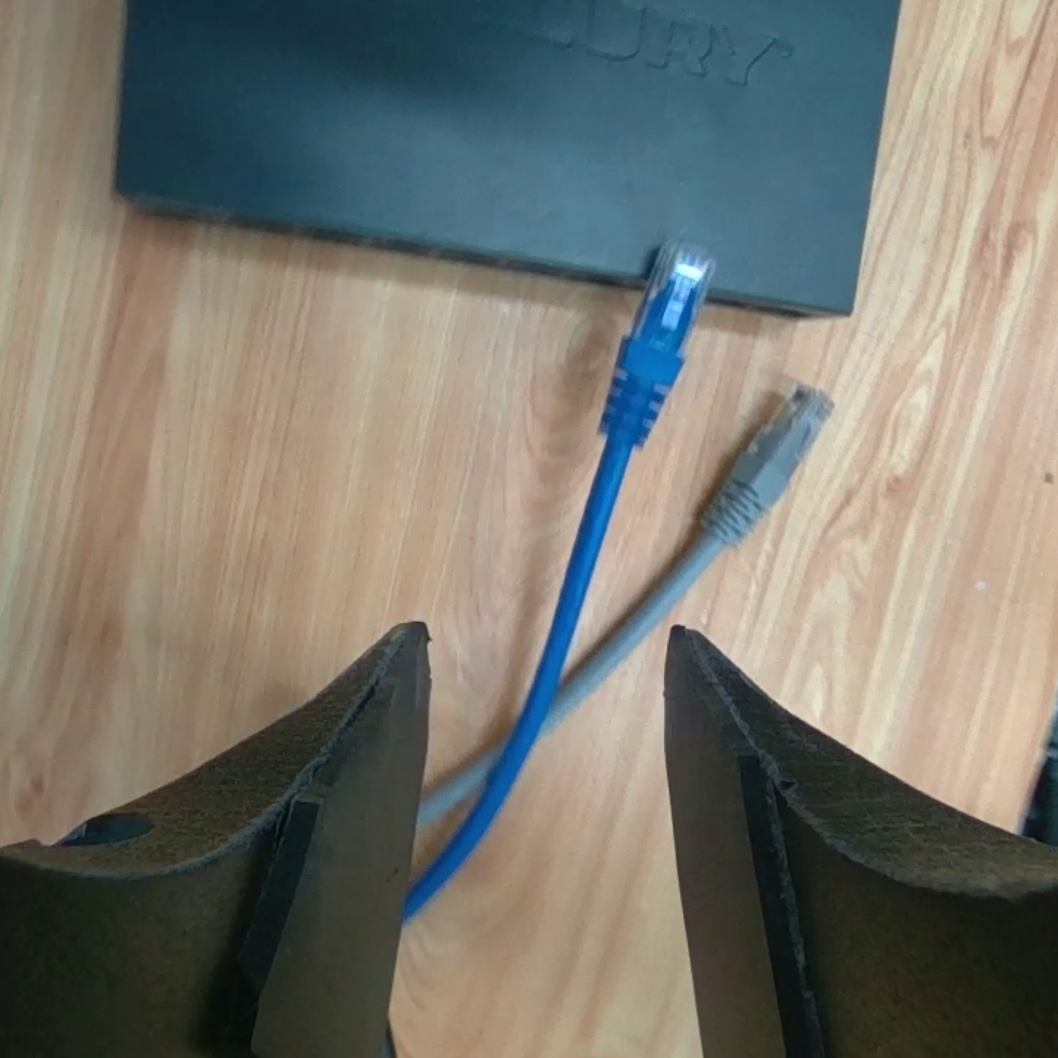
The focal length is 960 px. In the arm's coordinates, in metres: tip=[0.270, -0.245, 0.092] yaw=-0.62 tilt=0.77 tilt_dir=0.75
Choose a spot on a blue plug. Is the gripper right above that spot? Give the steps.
Blue plug: at (673, 306)
Where the gripper would land: (483, 571)
Offset right in the picture ~ 0.036 m
Offset up in the picture ~ 0.061 m
Picture right, in the arm's axes = (cos(yaw), sin(yaw)) = (cos(-0.62), sin(-0.62)) = (0.814, -0.581)
Picture up, in the arm's axes = (-sin(yaw), cos(yaw)) = (0.581, 0.814)
Move = offset right * picture right + offset up * picture up = 0.036 * (0.814, -0.581) + 0.061 * (0.581, 0.814) = (0.065, 0.029) m
Target = tip + move = (0.270, -0.245) + (0.065, 0.029) = (0.335, -0.216) m
Length of the move = sqrt(0.065**2 + 0.029**2) = 0.071 m
Lined up (within 0.02 m)? 0.071 >= 0.02, so no
